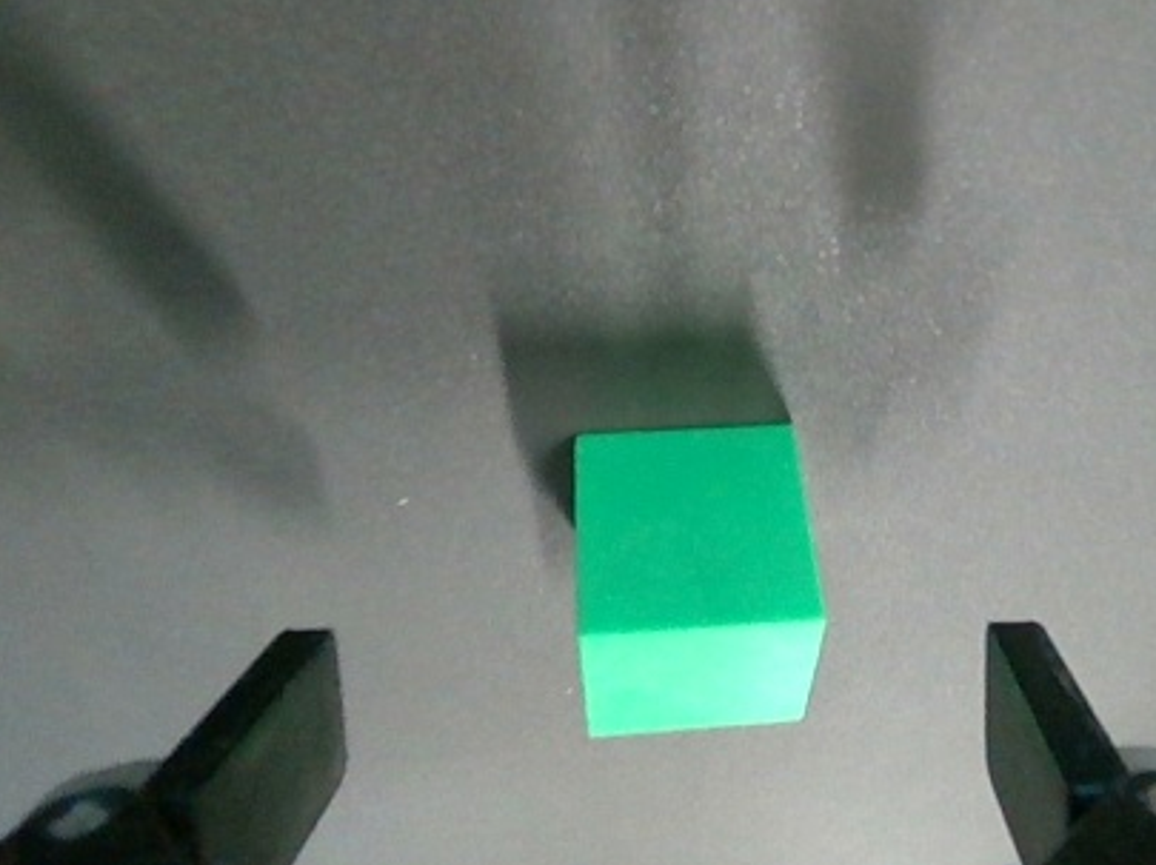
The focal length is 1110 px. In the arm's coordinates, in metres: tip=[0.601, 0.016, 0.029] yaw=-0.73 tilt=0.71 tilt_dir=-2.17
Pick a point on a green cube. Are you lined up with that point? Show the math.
Green cube: at (700, 595)
Going straight down, the gripper lands at: (666, 694)
Error right in the picture ≈ 0.006 m
Error up in the picture ≈ 0.017 m
Picture right, in the arm's axes = (cos(yaw), sin(yaw)) = (cos(-0.73), sin(-0.73)) = (0.745, -0.667)
Picture up, in the arm's axes = (-sin(yaw), cos(yaw)) = (0.667, 0.745)
Move = error right × picture right + error up × picture up = 0.006 × (0.745, -0.667) + 0.017 × (0.667, 0.745) = (0.016, 0.009) m
Goal = tip + move = (0.601, 0.016) + (0.016, 0.009) = (0.617, 0.025) m
Length of the move = √(0.016² + 0.009²) = 0.018 m
Lined up (within 0.02 m)? 0.018 < 0.02, so yes
